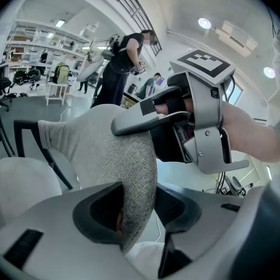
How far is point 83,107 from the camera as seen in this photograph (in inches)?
67.44

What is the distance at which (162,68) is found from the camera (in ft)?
11.038

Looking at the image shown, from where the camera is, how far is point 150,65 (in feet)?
10.726

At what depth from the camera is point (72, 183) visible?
0.573 metres

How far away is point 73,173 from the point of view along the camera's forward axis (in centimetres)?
64.3

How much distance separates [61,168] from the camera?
599 millimetres

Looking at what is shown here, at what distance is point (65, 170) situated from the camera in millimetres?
607

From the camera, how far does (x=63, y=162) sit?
0.650m

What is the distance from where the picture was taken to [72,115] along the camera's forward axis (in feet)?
4.195
